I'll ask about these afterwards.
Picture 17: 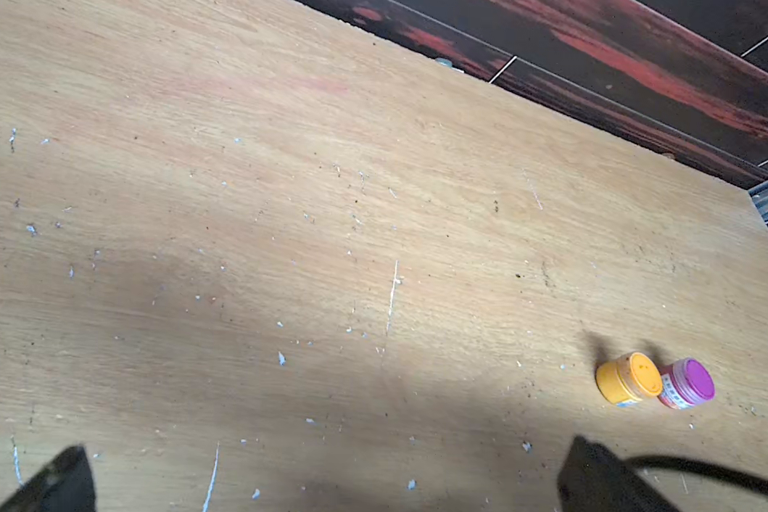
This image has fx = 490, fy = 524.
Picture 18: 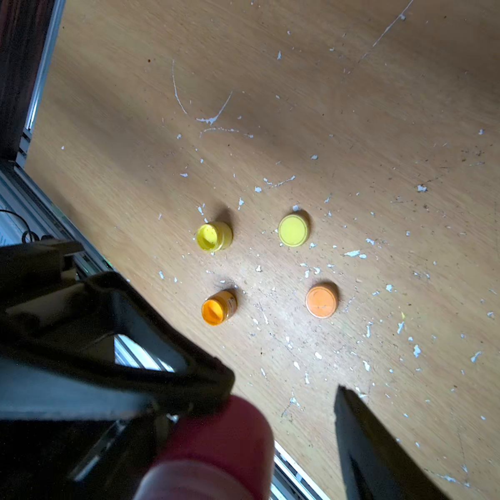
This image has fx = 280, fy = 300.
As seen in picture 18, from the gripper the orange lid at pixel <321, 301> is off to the right.
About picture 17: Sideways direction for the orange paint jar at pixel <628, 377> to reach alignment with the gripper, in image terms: left.
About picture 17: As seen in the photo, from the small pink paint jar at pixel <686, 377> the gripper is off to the left.
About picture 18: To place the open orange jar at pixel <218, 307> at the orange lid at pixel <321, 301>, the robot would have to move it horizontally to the right in the image.
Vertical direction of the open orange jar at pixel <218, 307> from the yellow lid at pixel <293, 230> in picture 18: down
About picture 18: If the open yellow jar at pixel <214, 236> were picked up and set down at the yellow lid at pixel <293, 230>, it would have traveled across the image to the right.
